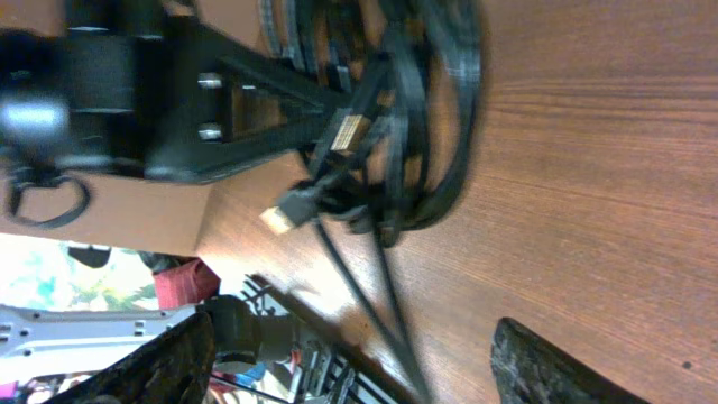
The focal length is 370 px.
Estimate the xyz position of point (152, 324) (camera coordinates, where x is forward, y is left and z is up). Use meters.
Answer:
(0.389, 0.220, -0.133)

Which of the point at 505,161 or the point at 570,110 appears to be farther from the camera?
the point at 505,161

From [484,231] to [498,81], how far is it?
16.8cm

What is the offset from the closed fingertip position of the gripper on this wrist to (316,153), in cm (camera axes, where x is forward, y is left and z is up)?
(8.0, 1.8, 5.8)

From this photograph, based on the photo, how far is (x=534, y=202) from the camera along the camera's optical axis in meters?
0.344

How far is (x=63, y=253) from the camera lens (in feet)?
6.836

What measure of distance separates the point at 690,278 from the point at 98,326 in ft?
1.678

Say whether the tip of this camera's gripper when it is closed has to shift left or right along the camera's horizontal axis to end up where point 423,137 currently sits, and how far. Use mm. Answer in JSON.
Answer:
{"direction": "right", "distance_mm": 30}

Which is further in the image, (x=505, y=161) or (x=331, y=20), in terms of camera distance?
(x=505, y=161)

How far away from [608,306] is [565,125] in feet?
0.537

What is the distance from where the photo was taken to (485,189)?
1.263 ft

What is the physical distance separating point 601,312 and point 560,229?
0.243 feet

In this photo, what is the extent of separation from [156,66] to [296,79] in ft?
0.187

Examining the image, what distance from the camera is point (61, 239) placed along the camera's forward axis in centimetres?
77.5

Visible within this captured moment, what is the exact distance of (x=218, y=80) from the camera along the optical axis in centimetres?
15.1

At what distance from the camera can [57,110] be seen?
127mm

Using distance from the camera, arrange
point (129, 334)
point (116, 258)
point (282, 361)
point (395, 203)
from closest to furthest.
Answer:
point (395, 203)
point (129, 334)
point (282, 361)
point (116, 258)

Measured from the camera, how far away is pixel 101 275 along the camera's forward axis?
2.211 meters

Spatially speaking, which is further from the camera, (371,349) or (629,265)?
(371,349)

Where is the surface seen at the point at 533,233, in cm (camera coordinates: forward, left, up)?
(33.9, -16.6, -3.0)

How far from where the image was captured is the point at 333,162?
0.567ft

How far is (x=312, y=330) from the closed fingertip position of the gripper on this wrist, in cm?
43.5

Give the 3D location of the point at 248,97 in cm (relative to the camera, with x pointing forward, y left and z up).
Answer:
(17.2, 5.1, 4.9)

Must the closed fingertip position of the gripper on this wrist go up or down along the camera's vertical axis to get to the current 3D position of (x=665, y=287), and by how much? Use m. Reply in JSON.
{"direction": "down", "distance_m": 0.028}

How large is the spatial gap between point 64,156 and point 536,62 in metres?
0.401

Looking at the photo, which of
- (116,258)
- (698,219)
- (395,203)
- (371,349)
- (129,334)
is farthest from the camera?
(116,258)

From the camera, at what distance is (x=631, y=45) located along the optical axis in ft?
1.026
